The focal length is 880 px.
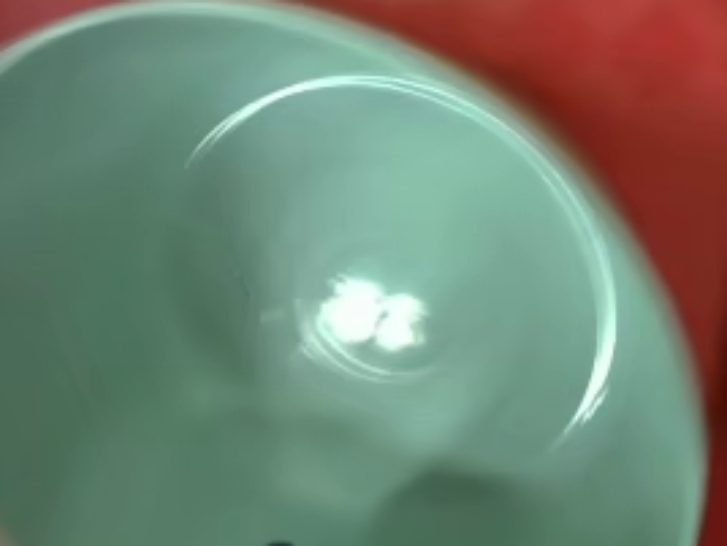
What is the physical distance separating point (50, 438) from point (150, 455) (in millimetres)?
17

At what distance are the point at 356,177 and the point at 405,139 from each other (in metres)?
0.012

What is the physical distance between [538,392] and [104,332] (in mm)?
77

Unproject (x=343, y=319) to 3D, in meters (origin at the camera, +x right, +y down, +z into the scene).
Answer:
(-0.003, 0.009, 0.169)

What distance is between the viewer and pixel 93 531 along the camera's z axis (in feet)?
0.541

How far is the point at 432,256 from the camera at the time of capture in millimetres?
158

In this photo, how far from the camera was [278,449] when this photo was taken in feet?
0.586

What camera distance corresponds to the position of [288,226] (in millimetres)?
165

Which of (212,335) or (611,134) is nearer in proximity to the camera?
(611,134)

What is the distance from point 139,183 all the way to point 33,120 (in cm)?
2.0

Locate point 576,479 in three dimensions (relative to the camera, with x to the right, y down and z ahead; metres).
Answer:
(0.038, 0.037, 0.154)

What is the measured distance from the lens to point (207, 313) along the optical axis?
0.564 ft

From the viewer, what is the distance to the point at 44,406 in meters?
0.162

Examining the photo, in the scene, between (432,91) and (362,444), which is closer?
(432,91)

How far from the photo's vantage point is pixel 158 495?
0.563ft

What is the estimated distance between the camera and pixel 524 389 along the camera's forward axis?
0.526 feet

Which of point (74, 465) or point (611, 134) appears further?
point (74, 465)

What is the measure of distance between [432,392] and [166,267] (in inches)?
2.07

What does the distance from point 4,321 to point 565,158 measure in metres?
0.094

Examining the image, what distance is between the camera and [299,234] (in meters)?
0.165

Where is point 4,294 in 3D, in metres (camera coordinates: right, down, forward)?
(-0.056, 0.003, 0.155)
